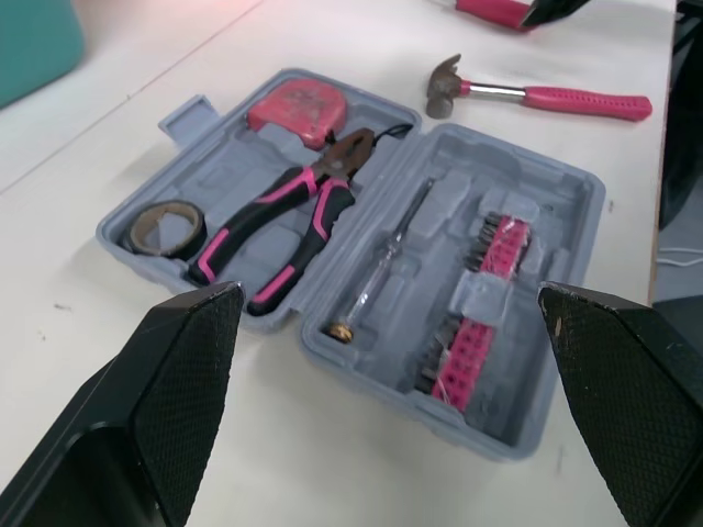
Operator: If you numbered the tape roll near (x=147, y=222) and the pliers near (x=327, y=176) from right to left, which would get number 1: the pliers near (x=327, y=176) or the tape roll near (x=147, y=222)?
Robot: the pliers
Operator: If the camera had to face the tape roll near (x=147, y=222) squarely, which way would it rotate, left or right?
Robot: left
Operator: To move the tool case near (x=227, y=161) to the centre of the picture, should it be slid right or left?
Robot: right
